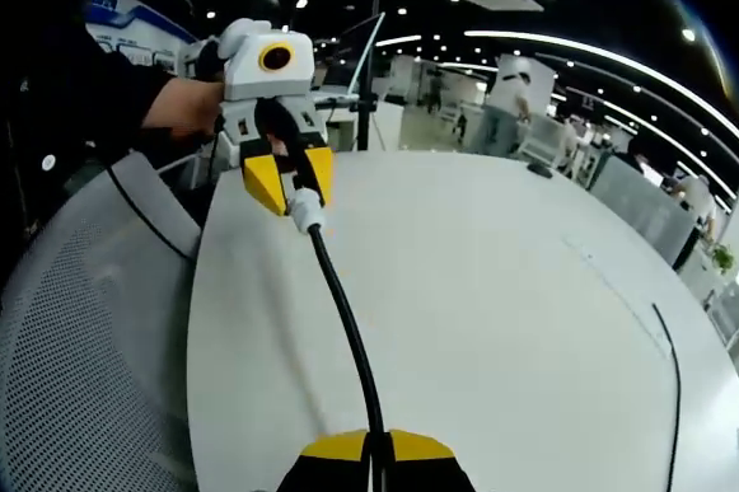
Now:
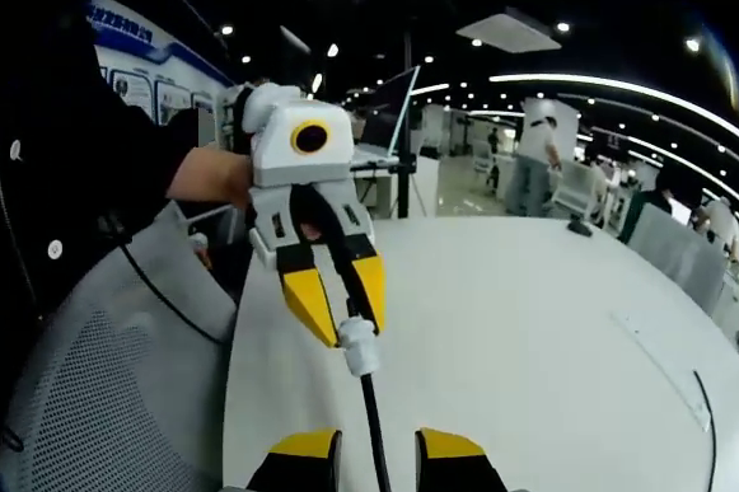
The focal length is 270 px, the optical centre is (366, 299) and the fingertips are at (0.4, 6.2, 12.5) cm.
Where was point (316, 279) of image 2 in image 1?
[272, 162]
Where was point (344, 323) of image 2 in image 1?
[293, 190]
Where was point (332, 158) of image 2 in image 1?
[294, 75]
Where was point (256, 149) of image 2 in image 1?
[228, 70]
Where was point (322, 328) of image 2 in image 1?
[273, 197]
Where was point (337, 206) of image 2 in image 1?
[296, 113]
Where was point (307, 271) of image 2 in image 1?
[265, 156]
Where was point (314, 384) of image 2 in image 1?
[270, 279]
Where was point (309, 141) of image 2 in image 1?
[275, 60]
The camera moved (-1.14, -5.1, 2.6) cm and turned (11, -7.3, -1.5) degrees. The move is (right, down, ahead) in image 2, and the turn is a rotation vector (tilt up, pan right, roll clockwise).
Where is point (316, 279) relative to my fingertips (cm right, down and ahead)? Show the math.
Same point in image 1: (272, 162)
Lens distortion: too large to triangulate
Estimated depth ≈ 15.8 cm
Right of the camera = (x - centre x) × depth / focal length = (316 - 366) × 15.8 / 270 = -2.9 cm
Down from the camera = (y - centre y) × depth / focal length = (279 - 299) × 15.8 / 270 = -1.2 cm
From the fingertips = (right, down, depth) - fingertips = (-2.9, -1.2, 15.8) - (0.4, 6.2, 12.5) = (-3.3, -7.4, 3.3) cm
If I closed now, would that point be between the fingertips? no
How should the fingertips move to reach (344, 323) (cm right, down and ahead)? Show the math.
Same point in image 1: (293, 190)
Lens distortion: too large to triangulate
Estimated depth ≈ 15.0 cm
Right of the camera = (x - centre x) × depth / focal length = (344 - 366) × 15.0 / 270 = -1.2 cm
Down from the camera = (y - centre y) × depth / focal length = (323 - 299) × 15.0 / 270 = 1.3 cm
From the fingertips = (right, down, depth) - fingertips = (-1.2, 1.3, 15.0) - (0.4, 6.2, 12.5) = (-1.6, -4.9, 2.5) cm
If I closed now, would that point be between the fingertips? no
